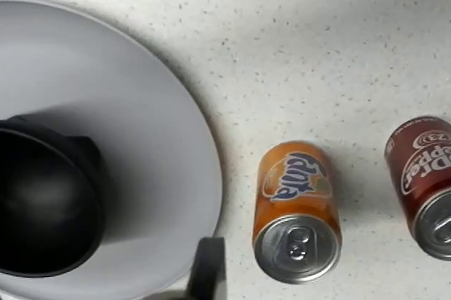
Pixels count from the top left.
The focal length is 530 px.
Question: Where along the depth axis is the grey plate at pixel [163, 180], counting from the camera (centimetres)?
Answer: 41.7 centimetres

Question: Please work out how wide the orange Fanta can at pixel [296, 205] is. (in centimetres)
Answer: 5.2 centimetres

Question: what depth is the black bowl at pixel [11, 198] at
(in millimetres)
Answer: 397 millimetres

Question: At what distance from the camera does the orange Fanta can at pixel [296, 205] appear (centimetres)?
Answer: 32.0 centimetres

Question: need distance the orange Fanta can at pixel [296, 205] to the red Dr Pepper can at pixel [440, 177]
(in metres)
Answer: 0.087 metres

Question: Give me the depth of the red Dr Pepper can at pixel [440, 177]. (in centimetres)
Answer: 31.3 centimetres

